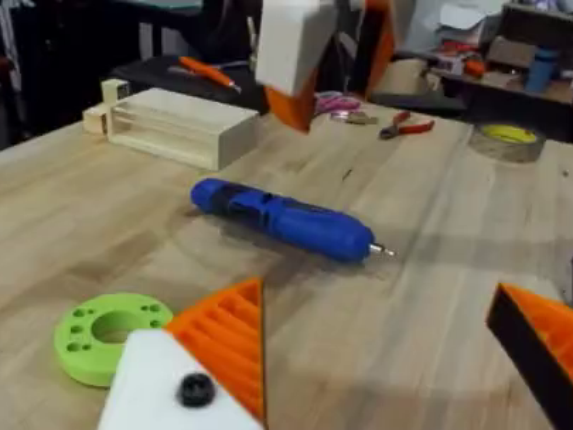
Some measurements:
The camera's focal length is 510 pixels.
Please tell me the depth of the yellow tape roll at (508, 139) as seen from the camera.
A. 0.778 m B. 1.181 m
A

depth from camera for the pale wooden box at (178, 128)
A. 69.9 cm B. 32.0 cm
A

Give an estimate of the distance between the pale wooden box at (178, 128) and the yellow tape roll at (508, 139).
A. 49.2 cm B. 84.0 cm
A

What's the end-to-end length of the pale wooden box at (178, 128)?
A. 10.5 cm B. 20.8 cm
B

